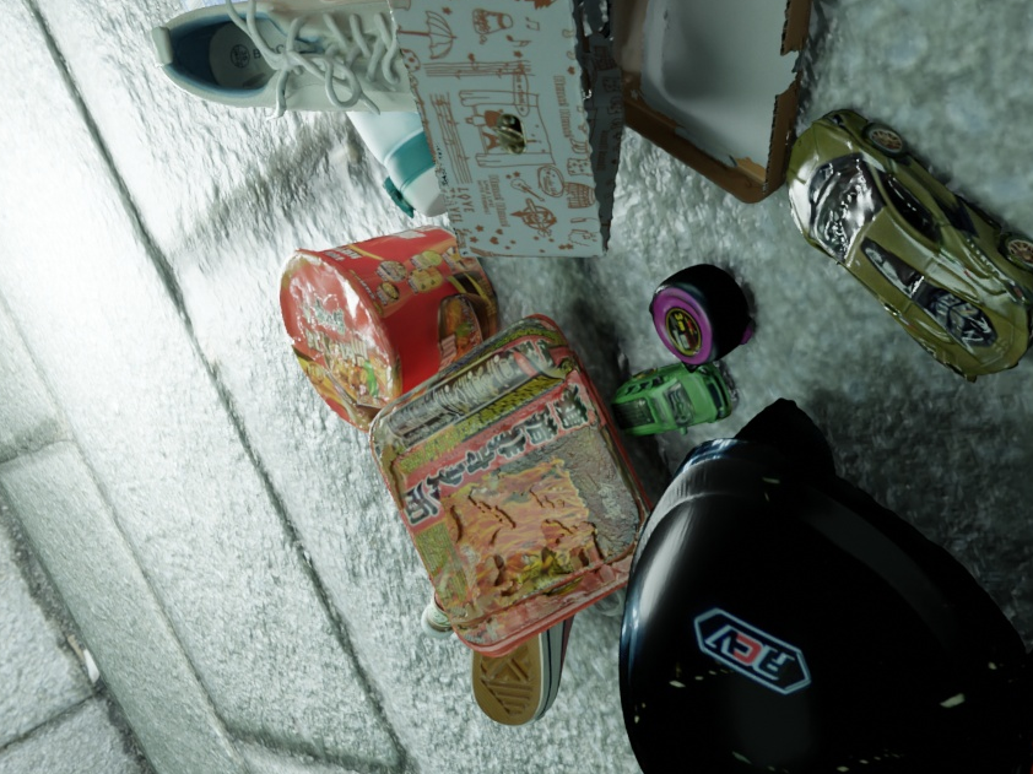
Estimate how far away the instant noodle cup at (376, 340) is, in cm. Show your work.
Opposite edges: (312, 385), (477, 260)
Physical span: about 15.2 cm
Span in pixels = sqrt((477 - 312)^2 + (385 - 260)^2) = 207 px
Focal length: about 1130 px
Distance from the camera = focal length * physical span / span in pixels = 1130 * 15.2 / 207 = 83.0 cm
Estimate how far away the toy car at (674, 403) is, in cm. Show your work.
Opposite edges: (614, 412), (734, 383)
Physical span: about 7.8 cm
Span in pixels = sqrt((734 - 614)^2 + (412 - 383)^2) = 123 px
Distance from the camera = focal length * physical span / span in pixels = 1130 * 7.8 / 123 = 71.7 cm
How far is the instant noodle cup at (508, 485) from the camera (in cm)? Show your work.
Opposite edges: (445, 366), (582, 609)
Physical span: about 18.7 cm
Span in pixels = sqrt((582 - 445)^2 + (609 - 366)^2) = 279 px
Distance from the camera = focal length * physical span / span in pixels = 1130 * 18.7 / 279 = 75.7 cm
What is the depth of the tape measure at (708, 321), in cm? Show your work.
Opposite edges: (658, 335), (745, 292)
Physical span: about 5.7 cm
Span in pixels = sqrt((745 - 658)^2 + (335 - 292)^2) = 97 px
Distance from the camera = focal length * physical span / span in pixels = 1130 * 5.7 / 97 = 66.4 cm
